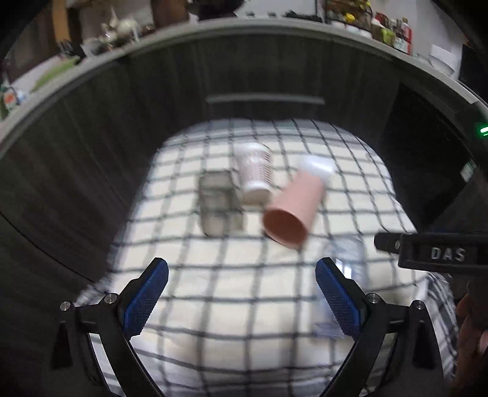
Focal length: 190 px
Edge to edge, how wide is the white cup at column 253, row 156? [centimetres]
5.5
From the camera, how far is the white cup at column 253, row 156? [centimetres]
31.5
